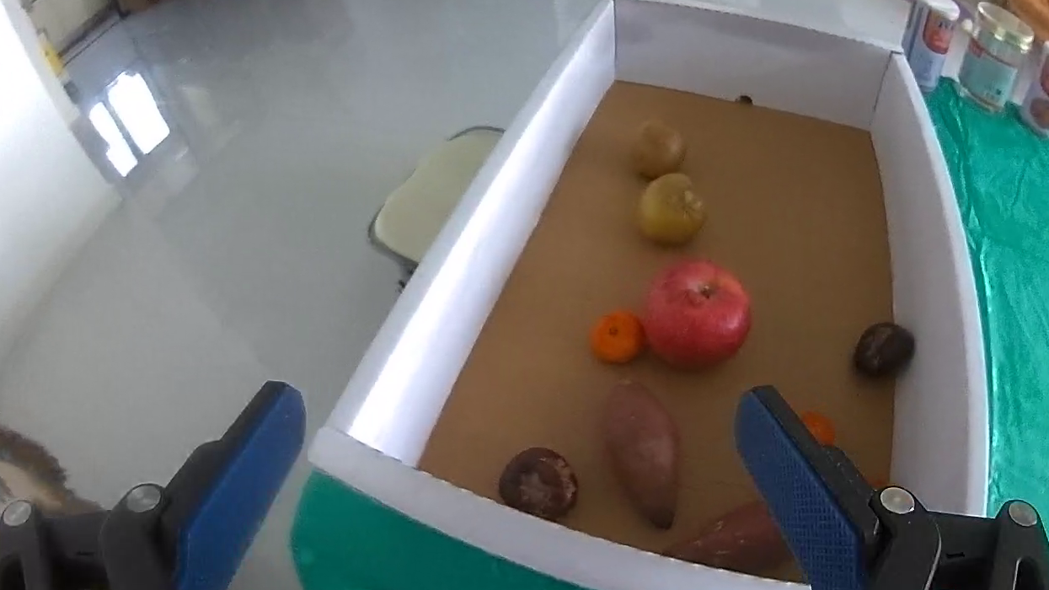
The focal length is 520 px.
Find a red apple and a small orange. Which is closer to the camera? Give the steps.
Red apple: at (698, 315), depth ≈ 28.3 cm
Small orange: at (617, 336), depth ≈ 31.9 cm
Depths: 28.3 < 31.9
Closer: red apple
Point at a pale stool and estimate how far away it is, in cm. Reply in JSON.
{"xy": [431, 195], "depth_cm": 95.8}
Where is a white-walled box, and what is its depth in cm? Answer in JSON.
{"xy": [457, 263], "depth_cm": 28.6}
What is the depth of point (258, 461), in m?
0.079
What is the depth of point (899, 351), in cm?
26.5
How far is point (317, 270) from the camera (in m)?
1.191
